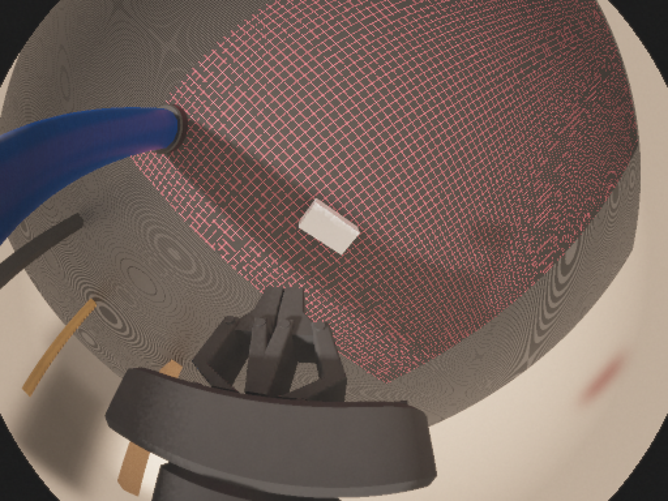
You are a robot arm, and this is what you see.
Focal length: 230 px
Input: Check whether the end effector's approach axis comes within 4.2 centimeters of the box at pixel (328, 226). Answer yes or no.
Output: no
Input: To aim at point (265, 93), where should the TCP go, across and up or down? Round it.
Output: left: 8 centimeters, up: 15 centimeters
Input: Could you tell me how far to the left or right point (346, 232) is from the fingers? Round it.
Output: right: 4 centimeters
